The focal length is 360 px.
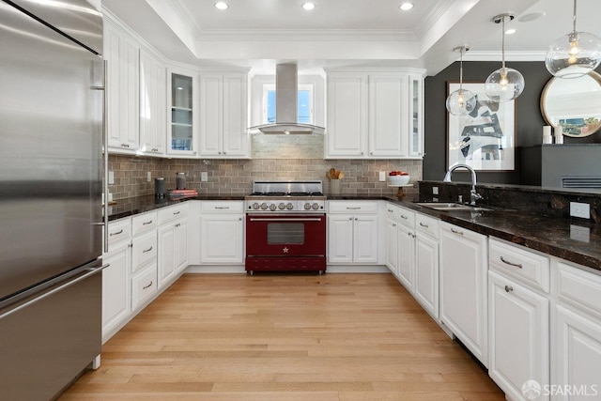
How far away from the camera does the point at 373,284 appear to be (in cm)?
380

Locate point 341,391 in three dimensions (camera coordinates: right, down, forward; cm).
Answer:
(21, 100, 189)

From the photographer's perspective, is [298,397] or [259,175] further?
[259,175]

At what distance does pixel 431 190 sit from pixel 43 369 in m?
3.82

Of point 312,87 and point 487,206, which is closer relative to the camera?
point 487,206

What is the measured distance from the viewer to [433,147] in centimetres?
474

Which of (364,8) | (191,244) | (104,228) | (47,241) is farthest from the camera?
(191,244)

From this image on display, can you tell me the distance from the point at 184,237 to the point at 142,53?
6.22 feet

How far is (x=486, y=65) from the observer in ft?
15.5

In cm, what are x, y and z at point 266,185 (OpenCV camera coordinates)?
(-45, -20, 471)

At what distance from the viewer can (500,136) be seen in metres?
4.70

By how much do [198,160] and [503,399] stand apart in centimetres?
402

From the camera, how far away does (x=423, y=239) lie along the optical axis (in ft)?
9.59

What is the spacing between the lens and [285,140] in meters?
4.74

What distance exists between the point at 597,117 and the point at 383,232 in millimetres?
3248

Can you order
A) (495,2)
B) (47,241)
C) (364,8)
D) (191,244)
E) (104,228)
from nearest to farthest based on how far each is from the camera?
(47,241) < (104,228) < (495,2) < (364,8) < (191,244)

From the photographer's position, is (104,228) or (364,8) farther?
(364,8)

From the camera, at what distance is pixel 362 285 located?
3736 mm

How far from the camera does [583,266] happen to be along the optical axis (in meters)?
1.22

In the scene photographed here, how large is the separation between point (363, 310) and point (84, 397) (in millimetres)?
2039

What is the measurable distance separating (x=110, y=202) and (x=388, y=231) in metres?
2.82

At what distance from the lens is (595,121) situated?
4.66 meters

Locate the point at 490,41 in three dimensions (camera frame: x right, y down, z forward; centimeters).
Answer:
(227, -189, 429)
